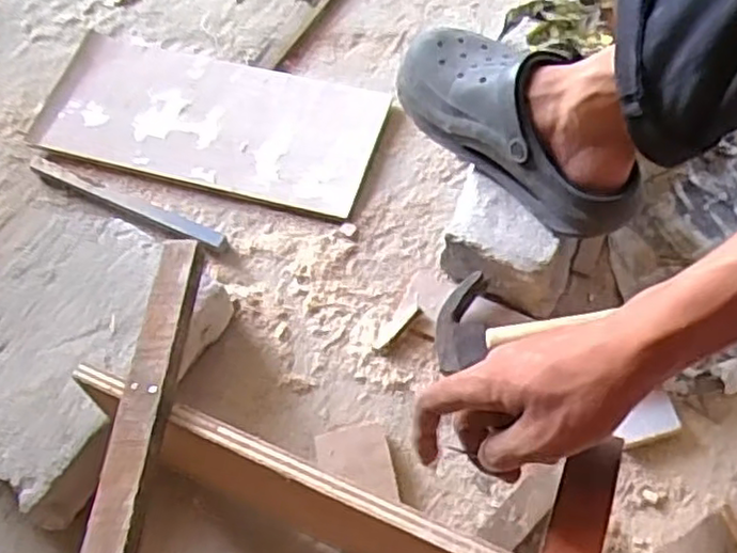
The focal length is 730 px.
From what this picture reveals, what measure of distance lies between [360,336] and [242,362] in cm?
11.6

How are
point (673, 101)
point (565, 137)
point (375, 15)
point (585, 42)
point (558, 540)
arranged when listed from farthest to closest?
point (375, 15)
point (585, 42)
point (565, 137)
point (673, 101)
point (558, 540)

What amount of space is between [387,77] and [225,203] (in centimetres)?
25.5

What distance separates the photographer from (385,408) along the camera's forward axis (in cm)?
68.0

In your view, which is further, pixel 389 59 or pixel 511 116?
pixel 389 59

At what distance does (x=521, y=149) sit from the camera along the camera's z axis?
640mm

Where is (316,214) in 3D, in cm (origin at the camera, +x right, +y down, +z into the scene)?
(-5.6, -6.7, 78.9)

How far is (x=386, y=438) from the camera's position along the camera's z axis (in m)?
0.651

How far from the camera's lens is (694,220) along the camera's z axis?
75.1 centimetres

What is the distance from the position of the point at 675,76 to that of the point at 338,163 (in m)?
0.389

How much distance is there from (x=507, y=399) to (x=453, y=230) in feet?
1.054

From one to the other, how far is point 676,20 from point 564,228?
20.2cm

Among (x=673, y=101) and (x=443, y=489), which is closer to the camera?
(x=673, y=101)

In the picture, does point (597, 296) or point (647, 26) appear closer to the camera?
point (647, 26)

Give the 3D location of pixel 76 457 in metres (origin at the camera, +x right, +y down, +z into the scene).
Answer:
(-0.242, 0.150, 0.607)

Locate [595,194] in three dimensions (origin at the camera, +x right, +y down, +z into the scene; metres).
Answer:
(0.197, -0.071, 0.635)

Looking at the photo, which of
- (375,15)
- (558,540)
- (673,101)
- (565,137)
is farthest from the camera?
(375,15)

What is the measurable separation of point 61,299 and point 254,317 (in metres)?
0.181

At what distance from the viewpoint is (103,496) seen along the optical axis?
477 millimetres

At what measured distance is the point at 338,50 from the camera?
2.985 feet

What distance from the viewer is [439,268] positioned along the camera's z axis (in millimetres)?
745

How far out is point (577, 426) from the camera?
37.6cm

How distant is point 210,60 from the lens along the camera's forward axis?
886 mm
